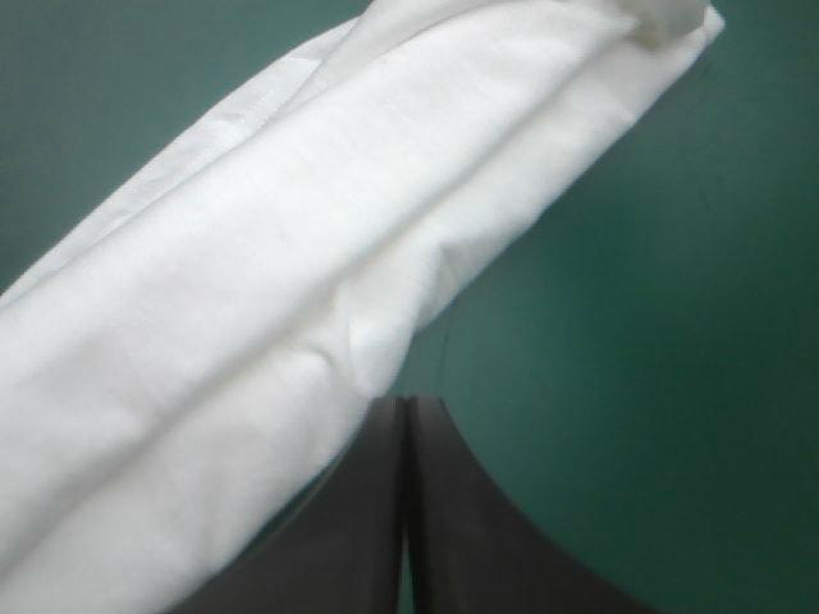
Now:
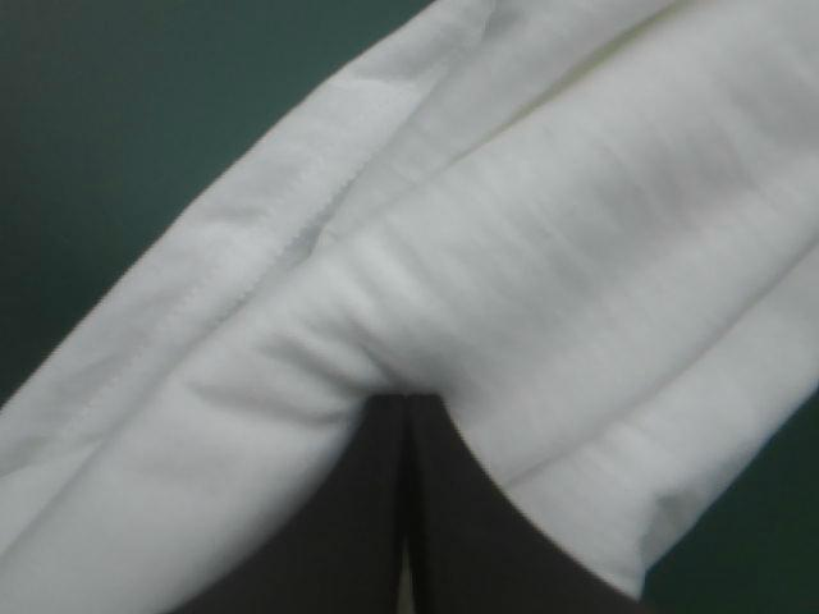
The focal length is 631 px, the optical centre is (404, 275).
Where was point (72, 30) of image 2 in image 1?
[160, 37]
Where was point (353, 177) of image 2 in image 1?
[287, 106]
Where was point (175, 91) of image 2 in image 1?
[204, 65]
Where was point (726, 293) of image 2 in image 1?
[469, 162]
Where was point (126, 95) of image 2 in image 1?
[182, 65]
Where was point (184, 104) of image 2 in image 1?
[208, 71]
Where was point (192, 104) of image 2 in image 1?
[212, 71]
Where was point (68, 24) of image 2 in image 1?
[158, 35]
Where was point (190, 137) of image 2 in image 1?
[209, 85]
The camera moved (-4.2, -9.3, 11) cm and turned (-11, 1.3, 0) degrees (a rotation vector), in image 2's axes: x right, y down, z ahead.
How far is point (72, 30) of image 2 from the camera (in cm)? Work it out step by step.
Match in image 1: (160, 37)
Lens distortion: small
Without the rotation = (160, 37) rotated by (11, -1.3, 0) degrees = (118, -117)
Disparity in y = -117 - 30 = -147 px
Pixels from centre = -117 - 275 = -392 px
Depth = (focal length * move down - pixels from centre * move ahead) / disparity = (631 * (-9.3) - (-392) * 11) / (-147) = (-5868.3 - (-4312)) / (-147) = -1556.3 / (-147) = 10.6 cm
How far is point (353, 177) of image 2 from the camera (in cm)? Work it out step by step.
Match in image 1: (287, 106)
Lens distortion: small
Without the rotation = (287, 106) rotated by (11, -1.3, 0) degrees = (263, -34)
Disparity in y = -34 - 177 = -211 px
Pixels from centre = -34 - 275 = -309 px
Depth = (focal length * move down - pixels from centre * move ahead) / disparity = (631 * (-9.3) - (-309) * 11) / (-211) = (-5868.3 - (-3399)) / (-211) = -2469.3 / (-211) = 11.7 cm
